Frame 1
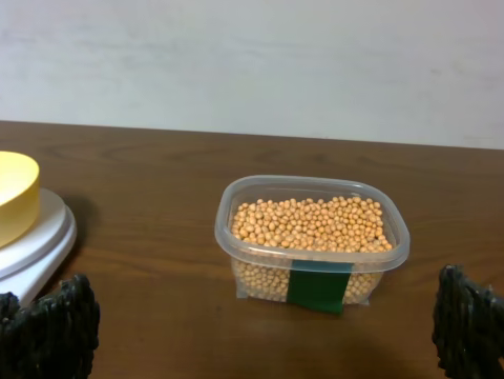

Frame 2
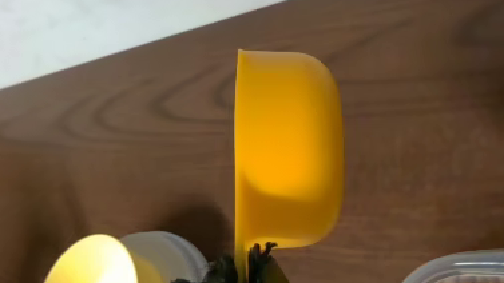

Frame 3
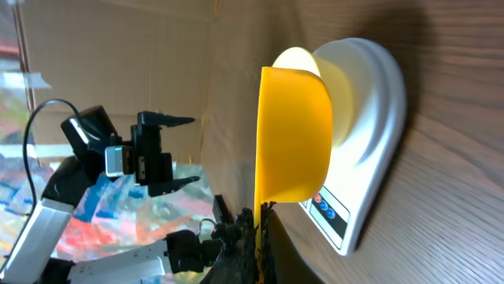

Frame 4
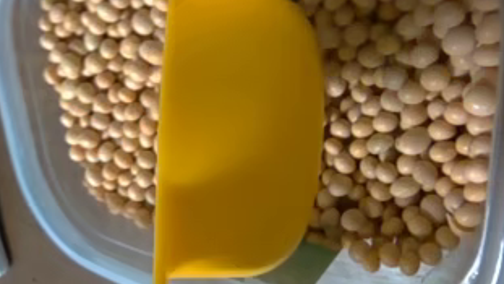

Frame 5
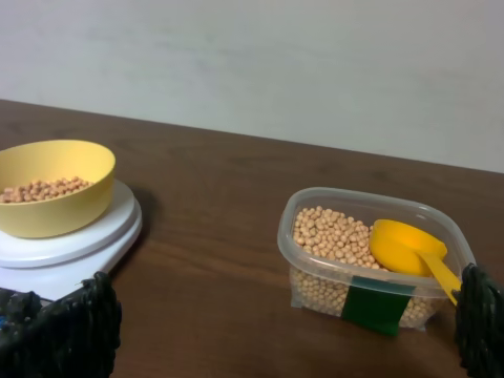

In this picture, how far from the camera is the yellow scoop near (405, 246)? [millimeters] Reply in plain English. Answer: It's about 264 millimetres away.
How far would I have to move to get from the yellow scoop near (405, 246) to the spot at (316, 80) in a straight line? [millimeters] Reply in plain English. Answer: 374 millimetres
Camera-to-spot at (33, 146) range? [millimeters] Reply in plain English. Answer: Somewhere near 357 millimetres.
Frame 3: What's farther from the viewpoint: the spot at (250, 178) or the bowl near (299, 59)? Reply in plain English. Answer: That's the spot at (250, 178).
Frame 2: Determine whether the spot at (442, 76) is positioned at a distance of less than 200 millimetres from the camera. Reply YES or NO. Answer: NO.
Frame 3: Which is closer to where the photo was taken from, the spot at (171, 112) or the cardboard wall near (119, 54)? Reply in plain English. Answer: The cardboard wall near (119, 54) is the nearer one.
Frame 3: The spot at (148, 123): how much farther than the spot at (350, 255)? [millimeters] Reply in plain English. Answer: My estimate is 126 millimetres.
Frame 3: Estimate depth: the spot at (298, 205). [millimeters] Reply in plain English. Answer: Maybe 391 millimetres.
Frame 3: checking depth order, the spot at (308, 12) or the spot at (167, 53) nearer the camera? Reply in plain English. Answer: The spot at (308, 12) is in front.
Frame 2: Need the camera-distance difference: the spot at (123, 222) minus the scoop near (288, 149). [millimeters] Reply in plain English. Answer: Estimated 364 millimetres.
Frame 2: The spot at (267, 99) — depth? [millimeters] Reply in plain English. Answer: About 103 millimetres.
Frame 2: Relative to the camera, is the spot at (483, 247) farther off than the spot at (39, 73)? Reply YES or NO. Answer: NO.
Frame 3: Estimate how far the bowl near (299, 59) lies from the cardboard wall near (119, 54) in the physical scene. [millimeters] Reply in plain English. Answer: Just about 845 millimetres.
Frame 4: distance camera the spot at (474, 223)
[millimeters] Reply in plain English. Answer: About 137 millimetres.
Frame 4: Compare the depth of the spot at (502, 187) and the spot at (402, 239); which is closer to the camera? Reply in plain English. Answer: It's the spot at (502, 187).
